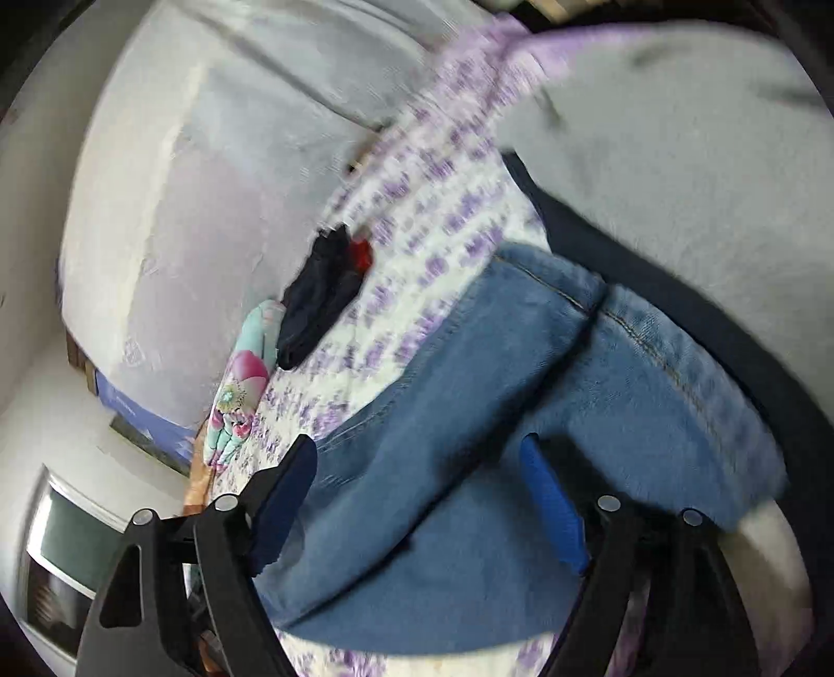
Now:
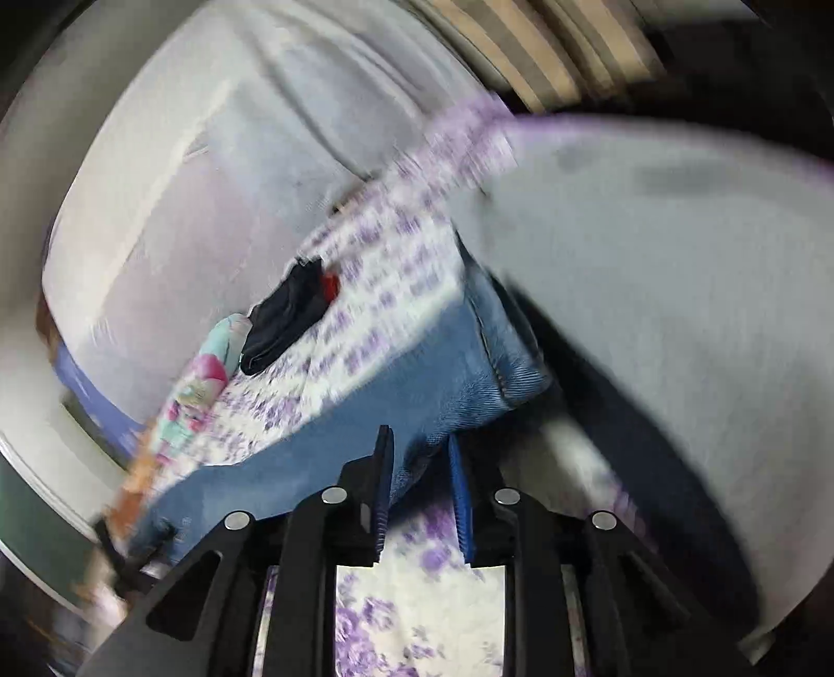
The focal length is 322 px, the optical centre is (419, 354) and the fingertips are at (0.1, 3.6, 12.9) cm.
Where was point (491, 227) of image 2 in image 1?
[582, 148]
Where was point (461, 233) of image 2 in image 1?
[528, 165]
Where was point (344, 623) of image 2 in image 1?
out of view
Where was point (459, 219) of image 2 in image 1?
[525, 146]
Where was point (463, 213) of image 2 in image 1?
[536, 135]
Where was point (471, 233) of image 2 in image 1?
[552, 160]
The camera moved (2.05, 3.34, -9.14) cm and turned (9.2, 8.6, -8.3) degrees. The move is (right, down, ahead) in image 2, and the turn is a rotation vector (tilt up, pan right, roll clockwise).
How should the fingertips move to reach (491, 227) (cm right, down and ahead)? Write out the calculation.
Same point in image 1: (582, 148)
Lens distortion: too large to triangulate
Estimated depth ≈ 26.8 cm
Right of the camera ≈ 6.5 cm
Down from the camera ≈ -11.5 cm
Offset = (right, down, depth) − fingertips = (6.5, -11.5, 26.8) − (0.1, 3.6, 12.9) = (6.4, -15.1, 13.9) cm
Between the fingers? no
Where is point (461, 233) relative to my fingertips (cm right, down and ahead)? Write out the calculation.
Same point in image 1: (528, 165)
Lens distortion: too large to triangulate
Estimated depth ≈ 30.3 cm
Right of the camera ≈ 4.2 cm
Down from the camera ≈ -12.1 cm
Offset = (right, down, depth) − fingertips = (4.2, -12.1, 30.3) − (0.1, 3.6, 12.9) = (4.1, -15.7, 17.4) cm
Between the fingers? no
